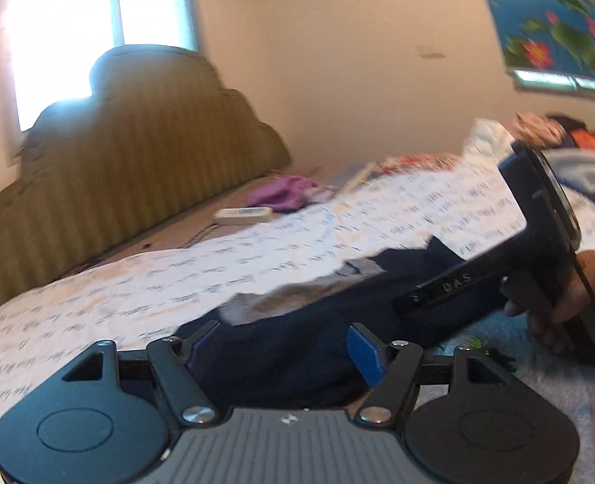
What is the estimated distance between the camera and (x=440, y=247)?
0.348m

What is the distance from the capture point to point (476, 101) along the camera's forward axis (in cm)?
156.8

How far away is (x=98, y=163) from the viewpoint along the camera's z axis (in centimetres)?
81.3

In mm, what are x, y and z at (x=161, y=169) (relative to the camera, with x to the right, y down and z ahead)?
(-532, -291, 1076)

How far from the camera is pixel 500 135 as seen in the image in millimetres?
665

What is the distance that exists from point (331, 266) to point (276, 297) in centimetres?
10.1

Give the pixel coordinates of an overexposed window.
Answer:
(69, 37)

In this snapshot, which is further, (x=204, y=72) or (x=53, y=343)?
(x=204, y=72)

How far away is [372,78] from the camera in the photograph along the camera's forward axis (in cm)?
178.2

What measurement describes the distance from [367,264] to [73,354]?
0.386 m

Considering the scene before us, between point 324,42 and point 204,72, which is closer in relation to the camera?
point 204,72

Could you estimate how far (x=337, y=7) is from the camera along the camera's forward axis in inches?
64.99

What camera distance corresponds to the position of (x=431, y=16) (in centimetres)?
144.8

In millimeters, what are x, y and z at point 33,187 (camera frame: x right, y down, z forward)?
(-748, -170, 601)

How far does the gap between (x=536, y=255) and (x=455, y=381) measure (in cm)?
16.8

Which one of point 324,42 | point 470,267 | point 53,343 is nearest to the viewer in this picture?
point 470,267

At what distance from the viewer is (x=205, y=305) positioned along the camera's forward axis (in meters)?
0.346

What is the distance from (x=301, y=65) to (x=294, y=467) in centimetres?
227.9
